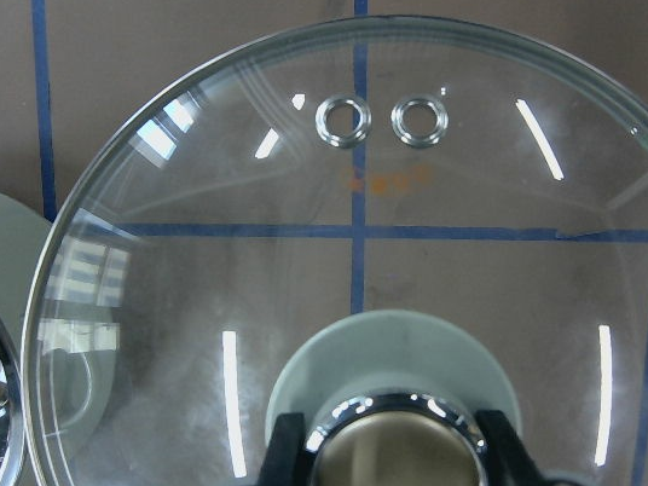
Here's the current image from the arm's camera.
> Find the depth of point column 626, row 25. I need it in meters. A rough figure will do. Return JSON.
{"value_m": 0.40}
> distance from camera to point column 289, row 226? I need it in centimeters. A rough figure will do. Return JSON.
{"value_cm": 39}
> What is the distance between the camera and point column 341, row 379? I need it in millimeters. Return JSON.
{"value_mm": 151}
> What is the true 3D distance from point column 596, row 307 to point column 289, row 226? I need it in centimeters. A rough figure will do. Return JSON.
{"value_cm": 24}
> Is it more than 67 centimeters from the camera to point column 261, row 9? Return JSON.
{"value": false}
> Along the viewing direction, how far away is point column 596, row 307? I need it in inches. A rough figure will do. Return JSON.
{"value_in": 17}
